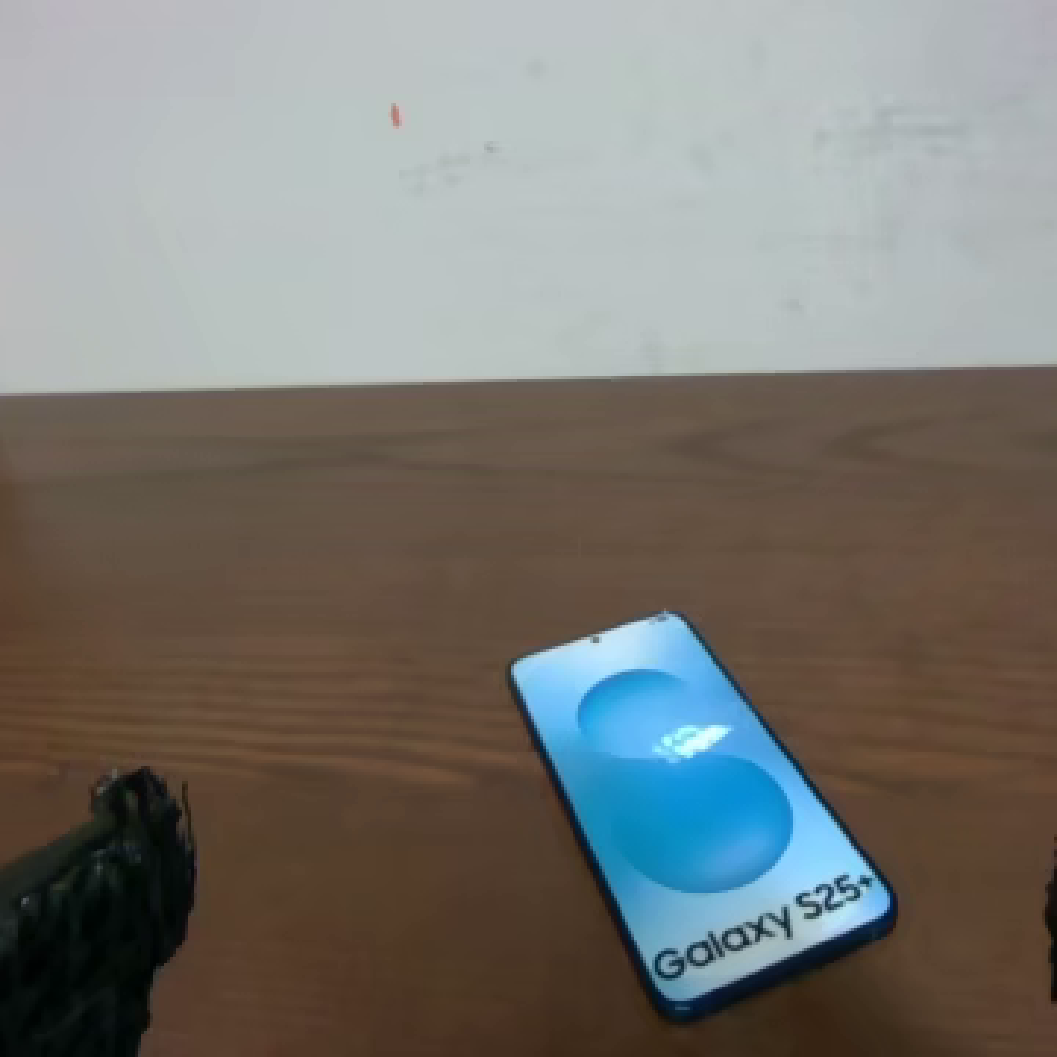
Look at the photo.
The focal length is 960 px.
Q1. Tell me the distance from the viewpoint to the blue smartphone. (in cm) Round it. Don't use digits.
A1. twenty-eight centimetres

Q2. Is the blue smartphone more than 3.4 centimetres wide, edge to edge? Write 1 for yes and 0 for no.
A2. 1

